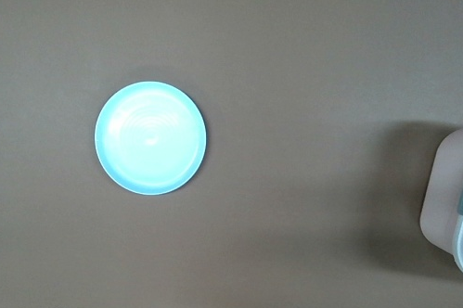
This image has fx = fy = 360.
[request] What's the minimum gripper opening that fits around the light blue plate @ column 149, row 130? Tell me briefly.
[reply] The estimated width of the light blue plate @ column 149, row 130 is 7.2 inches.
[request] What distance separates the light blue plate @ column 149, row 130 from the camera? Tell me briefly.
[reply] From the lens, the light blue plate @ column 149, row 130 is about 23.5 inches away.
